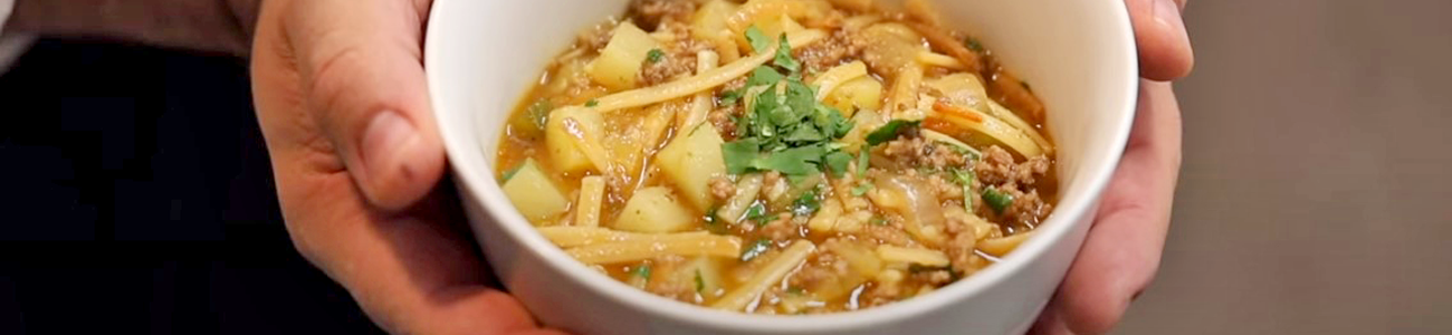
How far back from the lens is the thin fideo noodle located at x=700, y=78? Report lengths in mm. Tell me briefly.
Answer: The thin fideo noodle located at x=700, y=78 has a depth from the camera of 439 mm.
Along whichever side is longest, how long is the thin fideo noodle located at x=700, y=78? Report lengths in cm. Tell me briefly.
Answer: The physical length of the thin fideo noodle located at x=700, y=78 comes to roughly 4.8 cm.
